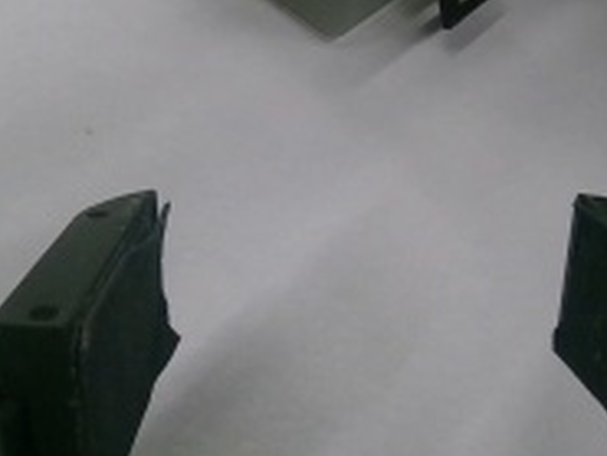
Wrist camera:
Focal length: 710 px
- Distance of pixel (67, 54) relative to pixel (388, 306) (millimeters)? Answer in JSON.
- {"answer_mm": 94}
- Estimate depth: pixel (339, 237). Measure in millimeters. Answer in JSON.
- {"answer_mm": 153}
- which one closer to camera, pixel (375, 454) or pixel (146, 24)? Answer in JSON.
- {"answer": "pixel (375, 454)"}
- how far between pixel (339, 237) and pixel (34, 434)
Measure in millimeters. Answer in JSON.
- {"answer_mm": 92}
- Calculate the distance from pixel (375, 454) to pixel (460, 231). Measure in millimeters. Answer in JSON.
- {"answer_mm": 56}
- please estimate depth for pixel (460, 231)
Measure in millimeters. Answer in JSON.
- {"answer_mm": 161}
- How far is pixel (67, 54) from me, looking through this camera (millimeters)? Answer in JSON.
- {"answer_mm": 165}
